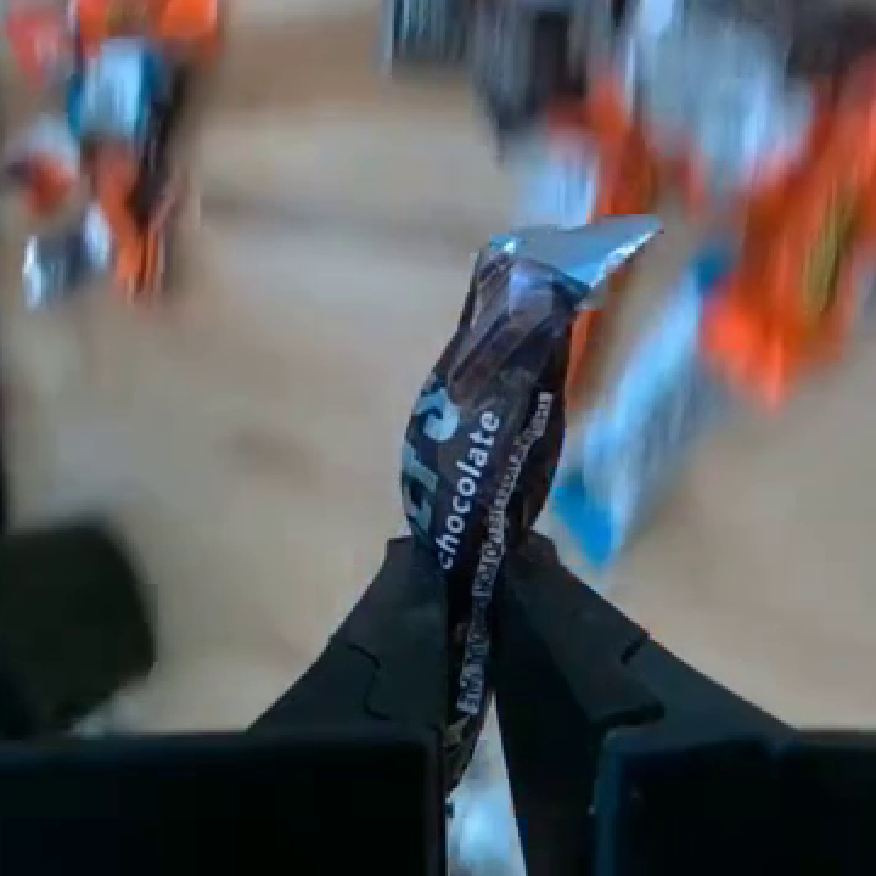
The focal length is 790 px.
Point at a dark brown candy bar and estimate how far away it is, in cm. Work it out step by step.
Pixel: (485, 424)
Edge pixels: (404, 449), (544, 499)
Span in the image = sqrt((544 - 404)^2 + (499 - 449)^2) = 149 px
Physical span ≈ 1.8 cm
Depth = focal length * physical span / span in the image = 790 * 1.8 / 149 = 9.5 cm
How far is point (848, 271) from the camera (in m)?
0.193
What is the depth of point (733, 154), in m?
0.207
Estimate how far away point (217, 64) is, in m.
0.331
